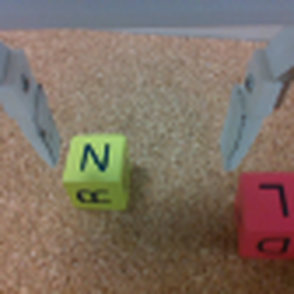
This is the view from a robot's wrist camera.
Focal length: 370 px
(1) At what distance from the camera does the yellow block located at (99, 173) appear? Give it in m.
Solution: I'd estimate 0.217 metres.
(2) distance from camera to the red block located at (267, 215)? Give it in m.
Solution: Approximately 0.195 metres.
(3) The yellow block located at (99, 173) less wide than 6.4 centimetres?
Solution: Yes
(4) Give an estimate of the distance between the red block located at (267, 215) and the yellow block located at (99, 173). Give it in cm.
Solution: Approximately 9.6 centimetres.
